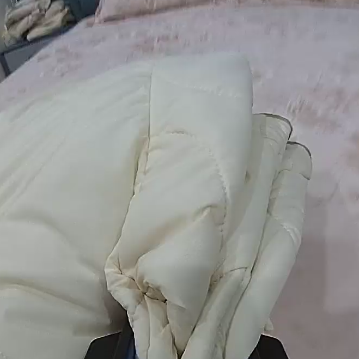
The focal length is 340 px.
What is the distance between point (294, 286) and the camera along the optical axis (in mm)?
235

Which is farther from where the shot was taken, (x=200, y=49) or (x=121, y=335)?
(x=200, y=49)

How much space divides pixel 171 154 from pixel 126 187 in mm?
21

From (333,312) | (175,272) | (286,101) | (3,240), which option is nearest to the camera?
(175,272)

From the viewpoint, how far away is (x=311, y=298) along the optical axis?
0.224 meters

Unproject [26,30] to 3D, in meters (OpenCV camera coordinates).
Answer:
(-0.824, -0.845, 1.602)

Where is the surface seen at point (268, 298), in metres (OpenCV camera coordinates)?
(0.027, 0.036, 0.095)

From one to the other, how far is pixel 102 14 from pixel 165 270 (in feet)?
4.604

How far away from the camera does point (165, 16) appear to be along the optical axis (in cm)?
112.3

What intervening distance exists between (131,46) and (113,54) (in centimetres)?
5.8

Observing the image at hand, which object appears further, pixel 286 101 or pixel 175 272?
pixel 286 101

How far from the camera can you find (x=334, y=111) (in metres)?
0.426

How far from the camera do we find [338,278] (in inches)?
9.11

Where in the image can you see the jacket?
(30, 199)

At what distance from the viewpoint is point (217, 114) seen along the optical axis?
13.1 cm

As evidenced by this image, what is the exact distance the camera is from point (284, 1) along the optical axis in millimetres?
1111

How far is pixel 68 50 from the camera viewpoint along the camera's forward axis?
3.289 ft

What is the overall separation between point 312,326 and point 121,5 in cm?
134.2
